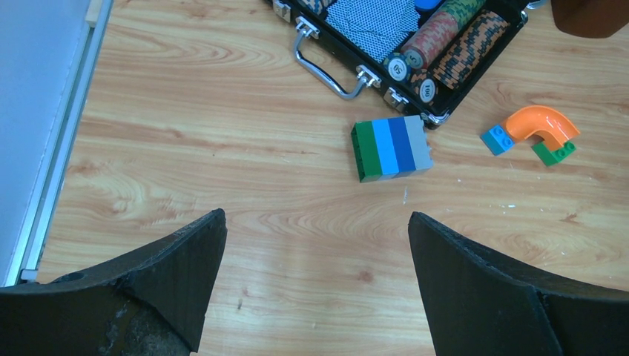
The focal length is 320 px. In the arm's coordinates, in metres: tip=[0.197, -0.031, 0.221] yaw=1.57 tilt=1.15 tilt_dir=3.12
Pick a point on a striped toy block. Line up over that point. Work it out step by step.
Striped toy block: pixel (392, 150)
Going straight down, the gripper lands at: (308, 245)
Gap right in the picture ≈ 0.091 m
Gap up in the picture ≈ 0.103 m
Picture right, in the arm's axes = (cos(yaw), sin(yaw)) = (cos(1.57), sin(1.57)) = (0.001, 1.000)
Picture up, in the arm's axes = (-sin(yaw), cos(yaw)) = (-1.000, 0.001)
Move = gap right × picture right + gap up × picture up = 0.091 × (0.001, 1.000) + 0.103 × (-1.000, 0.001) = (-0.103, 0.091) m
New position = tip + move = (0.197, -0.031) + (-0.103, 0.091) = (0.094, 0.060) m
Distance to move = √((-0.103)² + 0.091²) = 0.137 m
Lined up before the move (within 0.02 m)? 0.137 ≥ 0.02, so no
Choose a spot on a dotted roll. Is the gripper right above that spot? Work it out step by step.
Dotted roll: pixel (472, 44)
Going straight down, the gripper lands at: (308, 245)
Gap right in the picture ≈ 0.195 m
Gap up in the picture ≈ 0.237 m
Picture right, in the arm's axes = (cos(yaw), sin(yaw)) = (cos(1.57), sin(1.57)) = (0.001, 1.000)
Picture up, in the arm's axes = (-sin(yaw), cos(yaw)) = (-1.000, 0.001)
Move = gap right × picture right + gap up × picture up = 0.195 × (0.001, 1.000) + 0.237 × (-1.000, 0.001) = (-0.237, 0.195) m
New position = tip + move = (0.197, -0.031) + (-0.237, 0.195) = (-0.040, 0.164) m
Distance to move = √((-0.237)² + 0.195²) = 0.307 m
Lined up (within 0.02 m)? 0.307 ≥ 0.02, so no
